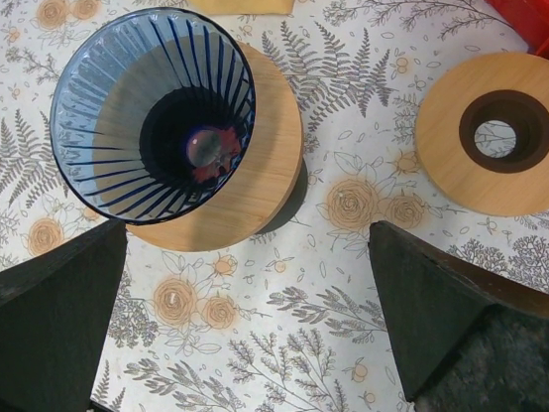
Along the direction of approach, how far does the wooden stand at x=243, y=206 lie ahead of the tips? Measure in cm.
4.8 centimetres
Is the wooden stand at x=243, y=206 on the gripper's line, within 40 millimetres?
no
